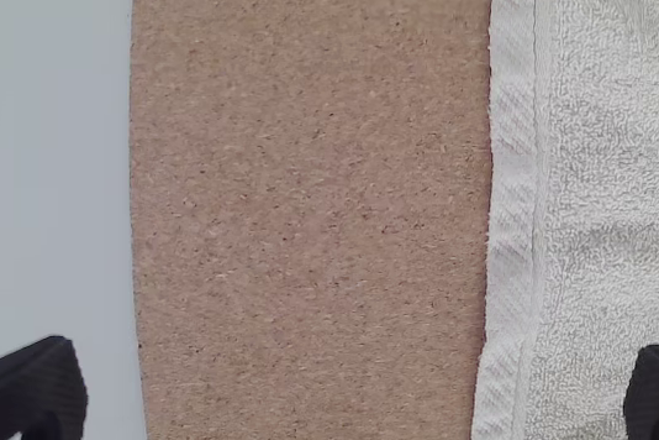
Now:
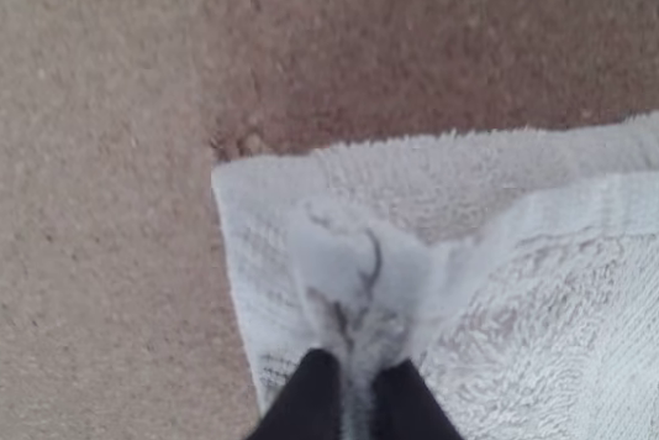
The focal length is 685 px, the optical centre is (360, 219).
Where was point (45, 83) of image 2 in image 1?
[372, 99]
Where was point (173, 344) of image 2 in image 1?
[451, 301]
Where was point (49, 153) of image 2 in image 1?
[372, 151]
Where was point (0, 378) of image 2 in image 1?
[290, 334]
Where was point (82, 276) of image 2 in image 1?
[386, 246]
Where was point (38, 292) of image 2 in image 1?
[346, 259]
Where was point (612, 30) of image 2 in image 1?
out of view
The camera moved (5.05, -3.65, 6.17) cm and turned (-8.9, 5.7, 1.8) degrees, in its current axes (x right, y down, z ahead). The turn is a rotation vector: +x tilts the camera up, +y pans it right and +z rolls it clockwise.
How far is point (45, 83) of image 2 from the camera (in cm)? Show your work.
In image 1: (372, 99)
Lens distortion: too large to triangulate
Estimated depth ≈ 13.0 cm
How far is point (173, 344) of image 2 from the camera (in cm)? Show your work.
In image 1: (451, 301)
Lens distortion: too large to triangulate
Estimated depth ≈ 15.0 cm
